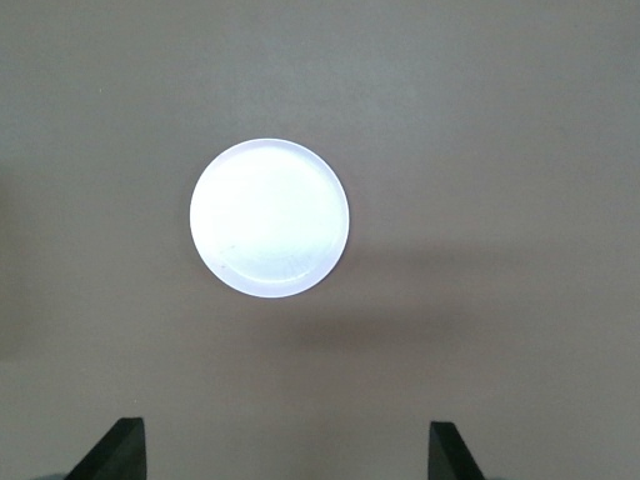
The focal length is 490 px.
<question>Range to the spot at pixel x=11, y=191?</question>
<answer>58.9 centimetres.</answer>
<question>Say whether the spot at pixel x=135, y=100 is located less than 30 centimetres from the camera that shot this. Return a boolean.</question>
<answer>False</answer>
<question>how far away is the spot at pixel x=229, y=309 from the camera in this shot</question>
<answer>Its depth is about 59.5 centimetres.</answer>
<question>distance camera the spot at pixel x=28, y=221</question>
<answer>The camera is 59.3 centimetres from the spot at pixel x=28, y=221.</answer>
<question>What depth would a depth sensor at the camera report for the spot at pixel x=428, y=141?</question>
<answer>I'd say 55.4 centimetres.</answer>
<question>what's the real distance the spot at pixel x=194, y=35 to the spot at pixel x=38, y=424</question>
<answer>They're about 53.6 centimetres apart.</answer>
